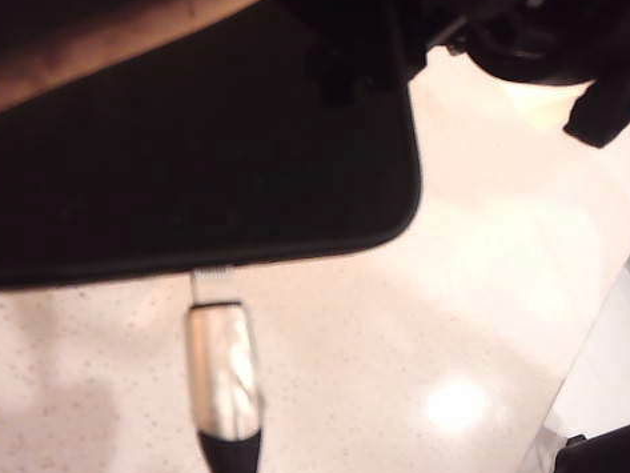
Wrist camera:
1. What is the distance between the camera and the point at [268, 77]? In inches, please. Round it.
From the viewpoint of this photo, the point at [268, 77] is 4 inches away.
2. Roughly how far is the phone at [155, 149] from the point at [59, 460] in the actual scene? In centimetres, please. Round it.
The phone at [155, 149] and the point at [59, 460] are 11 centimetres apart.
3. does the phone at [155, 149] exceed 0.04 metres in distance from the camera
Yes.
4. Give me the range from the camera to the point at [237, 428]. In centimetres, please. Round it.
The camera is separated from the point at [237, 428] by 9 centimetres.
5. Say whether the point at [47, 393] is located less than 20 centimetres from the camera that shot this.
Yes.
